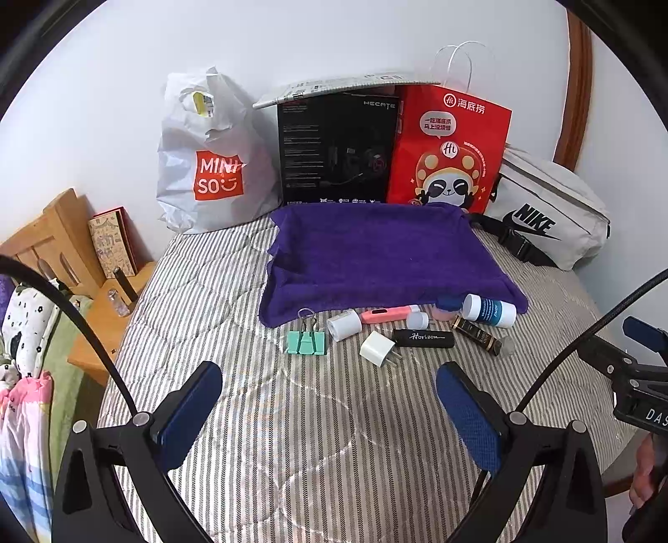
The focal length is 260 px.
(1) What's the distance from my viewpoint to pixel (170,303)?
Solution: about 32.9 centimetres
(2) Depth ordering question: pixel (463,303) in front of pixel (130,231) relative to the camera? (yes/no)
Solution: yes
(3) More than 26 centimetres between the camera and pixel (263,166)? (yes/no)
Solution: yes
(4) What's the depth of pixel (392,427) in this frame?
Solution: about 22.4 centimetres
